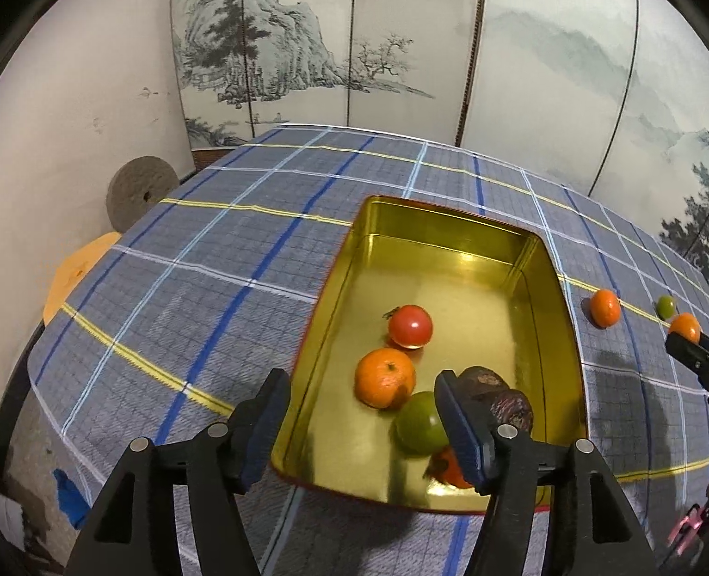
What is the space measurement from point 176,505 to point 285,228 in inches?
10.94

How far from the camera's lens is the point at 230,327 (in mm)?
212

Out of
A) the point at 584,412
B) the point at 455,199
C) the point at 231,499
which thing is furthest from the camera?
the point at 455,199

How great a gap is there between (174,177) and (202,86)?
531 mm

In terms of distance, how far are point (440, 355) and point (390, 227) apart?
0.444 feet

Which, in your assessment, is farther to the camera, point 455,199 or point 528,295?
point 455,199

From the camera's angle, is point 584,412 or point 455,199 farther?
point 455,199

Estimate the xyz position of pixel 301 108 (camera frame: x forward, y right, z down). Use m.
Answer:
(1.048, -0.232, -0.783)

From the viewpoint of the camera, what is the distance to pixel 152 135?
43.08 inches

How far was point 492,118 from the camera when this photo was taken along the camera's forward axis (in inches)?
26.71

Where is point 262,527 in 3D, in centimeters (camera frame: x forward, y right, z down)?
(11.6, -5.6, 13.9)

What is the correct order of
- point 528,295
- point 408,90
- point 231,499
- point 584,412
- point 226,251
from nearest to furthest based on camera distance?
point 231,499
point 584,412
point 528,295
point 226,251
point 408,90

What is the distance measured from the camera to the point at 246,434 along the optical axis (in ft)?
0.23

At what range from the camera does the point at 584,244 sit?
1.045 feet

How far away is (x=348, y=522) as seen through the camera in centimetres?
12.3

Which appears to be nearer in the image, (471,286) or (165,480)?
(165,480)

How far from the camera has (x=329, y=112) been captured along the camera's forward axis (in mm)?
1025

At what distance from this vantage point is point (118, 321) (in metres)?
0.21

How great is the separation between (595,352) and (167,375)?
1.259 feet

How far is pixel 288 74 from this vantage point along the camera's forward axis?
937 millimetres

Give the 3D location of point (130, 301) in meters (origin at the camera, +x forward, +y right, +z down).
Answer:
(0.225, -0.230, 0.011)

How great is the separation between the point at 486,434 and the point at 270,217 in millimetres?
306

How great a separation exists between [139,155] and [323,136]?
1295mm
